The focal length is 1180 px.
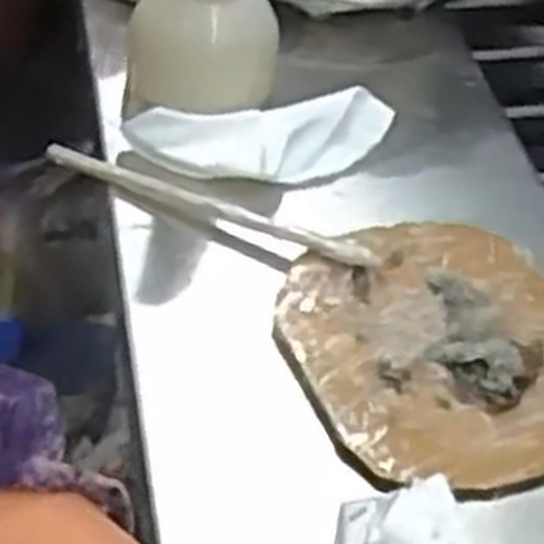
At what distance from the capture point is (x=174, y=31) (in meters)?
0.69

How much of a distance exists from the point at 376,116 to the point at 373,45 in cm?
9.9

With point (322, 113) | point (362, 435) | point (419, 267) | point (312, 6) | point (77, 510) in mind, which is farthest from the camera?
point (312, 6)

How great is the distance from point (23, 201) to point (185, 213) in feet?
1.92

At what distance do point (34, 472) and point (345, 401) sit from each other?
211 millimetres

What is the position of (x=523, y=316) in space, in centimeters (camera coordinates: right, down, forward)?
(12.2, 2.1, 58.9)

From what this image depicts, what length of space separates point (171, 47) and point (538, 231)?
23.9 centimetres

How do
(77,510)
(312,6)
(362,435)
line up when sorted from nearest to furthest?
(77,510), (362,435), (312,6)

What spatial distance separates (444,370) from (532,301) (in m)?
0.07

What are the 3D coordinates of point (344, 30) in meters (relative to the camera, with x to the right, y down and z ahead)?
(0.048, -0.160, 0.774)

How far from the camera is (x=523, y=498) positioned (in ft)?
1.74

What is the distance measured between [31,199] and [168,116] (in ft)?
1.83

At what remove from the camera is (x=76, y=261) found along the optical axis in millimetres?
1127

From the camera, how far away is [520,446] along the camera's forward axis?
537 mm

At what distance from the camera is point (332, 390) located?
54.9 centimetres

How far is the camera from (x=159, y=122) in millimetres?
648

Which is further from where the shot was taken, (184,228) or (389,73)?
(389,73)

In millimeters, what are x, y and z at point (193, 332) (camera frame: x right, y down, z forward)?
(-60, 45, 916)

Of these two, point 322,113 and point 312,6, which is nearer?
point 322,113

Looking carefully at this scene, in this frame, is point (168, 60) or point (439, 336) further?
point (168, 60)

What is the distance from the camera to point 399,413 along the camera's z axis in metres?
0.54

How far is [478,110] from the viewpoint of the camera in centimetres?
74.2

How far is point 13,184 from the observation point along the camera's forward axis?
1164 mm
